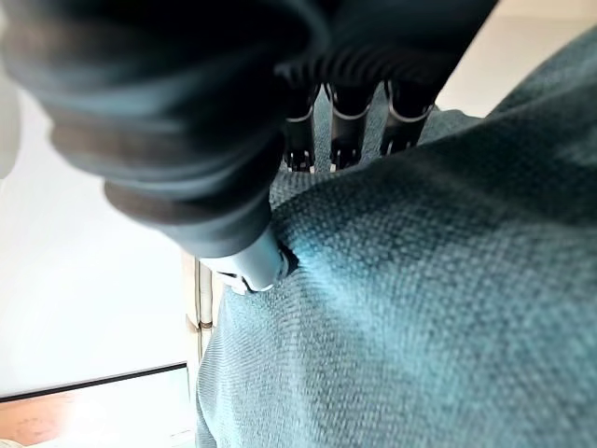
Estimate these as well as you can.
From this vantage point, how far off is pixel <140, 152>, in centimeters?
Estimated at 5.6 cm.

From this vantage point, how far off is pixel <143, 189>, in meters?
About 0.065 m.

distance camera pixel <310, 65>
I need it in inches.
2.7 in, roughly.

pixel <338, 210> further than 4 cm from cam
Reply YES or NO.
YES.

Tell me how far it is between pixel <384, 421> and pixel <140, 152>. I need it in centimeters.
Around 9.6 cm.

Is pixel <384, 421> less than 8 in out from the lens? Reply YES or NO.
YES.

